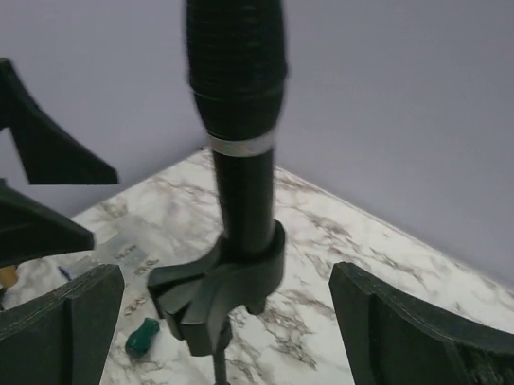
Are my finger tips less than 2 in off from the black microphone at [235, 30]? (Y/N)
N

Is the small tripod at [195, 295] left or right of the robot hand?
Left!

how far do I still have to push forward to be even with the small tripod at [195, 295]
Still 2.7 cm.

